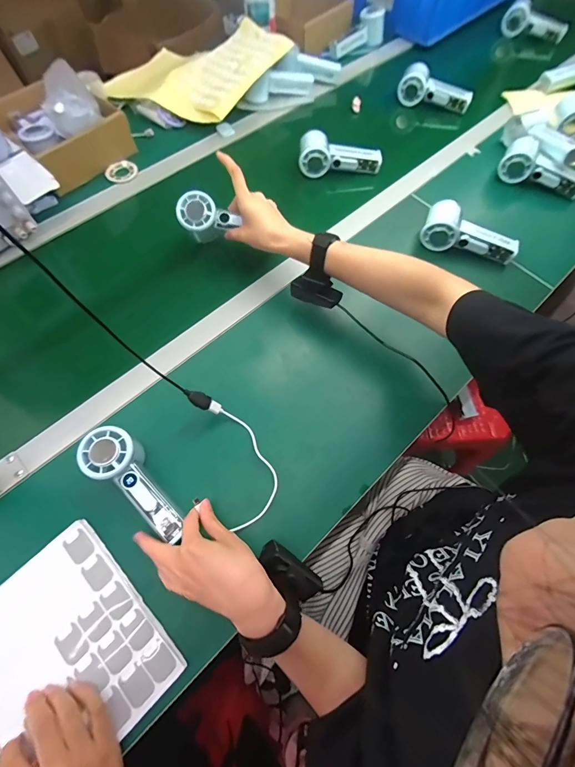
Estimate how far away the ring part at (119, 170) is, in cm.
65.2
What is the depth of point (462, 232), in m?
0.529
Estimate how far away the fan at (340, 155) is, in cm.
64.6
